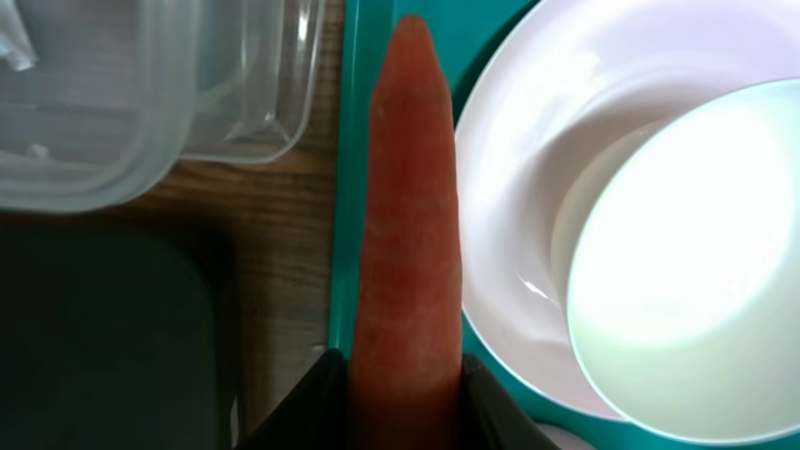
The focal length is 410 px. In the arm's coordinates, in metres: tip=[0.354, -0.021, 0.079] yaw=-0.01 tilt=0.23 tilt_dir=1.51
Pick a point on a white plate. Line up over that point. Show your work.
White plate: at (606, 64)
Spot straight below the gripper: (397, 369)
Error right in the image ≈ 0.077 m
Error up in the image ≈ 0.080 m
Image right, in the arm's axes = (cos(yaw), sin(yaw)) = (cos(-0.01), sin(-0.01)) = (1.000, -0.010)
Image up, in the arm's axes = (-sin(yaw), cos(yaw)) = (0.010, 1.000)
Move = error right * image right + error up * image up = 0.077 * (1.000, -0.010) + 0.080 * (0.010, 1.000) = (0.078, 0.079) m
Target = tip + move = (0.354, -0.021) + (0.078, 0.079) = (0.432, 0.058) m
Length of the move = sqrt(0.078^2 + 0.079^2) = 0.111 m
Lined up already (within 0.02 m)? 0.111 >= 0.02, so no
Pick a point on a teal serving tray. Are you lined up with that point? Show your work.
Teal serving tray: at (470, 24)
Spot straight below the gripper: (397, 369)
Error right in the image ≈ 0.027 m
Error up in the image ≈ 0.094 m
Image right, in the arm's axes = (cos(yaw), sin(yaw)) = (cos(-0.01), sin(-0.01)) = (1.000, -0.010)
Image up, in the arm's axes = (-sin(yaw), cos(yaw)) = (0.010, 1.000)
Move = error right * image right + error up * image up = 0.027 * (1.000, -0.010) + 0.094 * (0.010, 1.000) = (0.028, 0.094) m
Target = tip + move = (0.354, -0.021) + (0.028, 0.094) = (0.382, 0.073) m
Length of the move = sqrt(0.028^2 + 0.094^2) = 0.098 m
Lined up (within 0.02 m)? 0.098 >= 0.02, so no
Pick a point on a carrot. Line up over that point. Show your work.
Carrot: at (404, 376)
Spot straight below the gripper: (397, 369)
Error right in the image ≈ 0.001 m
Error up in the image ≈ 0.012 m
Image right, in the arm's axes = (cos(yaw), sin(yaw)) = (cos(-0.01), sin(-0.01)) = (1.000, -0.010)
Image up, in the arm's axes = (-sin(yaw), cos(yaw)) = (0.010, 1.000)
Move = error right * image right + error up * image up = 0.001 * (1.000, -0.010) + 0.012 * (0.010, 1.000) = (0.001, 0.012) m
Target = tip + move = (0.354, -0.021) + (0.001, 0.012) = (0.355, -0.009) m
Length of the move = sqrt(0.001^2 + 0.012^2) = 0.012 m
Lined up already (within 0.02 m)? 0.012 < 0.02, so yes
